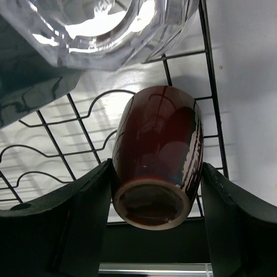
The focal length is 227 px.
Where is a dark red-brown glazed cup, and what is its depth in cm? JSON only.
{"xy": [156, 167], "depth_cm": 11.2}
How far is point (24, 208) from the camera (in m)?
0.072
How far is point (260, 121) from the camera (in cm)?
21.2
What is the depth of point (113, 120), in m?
0.231
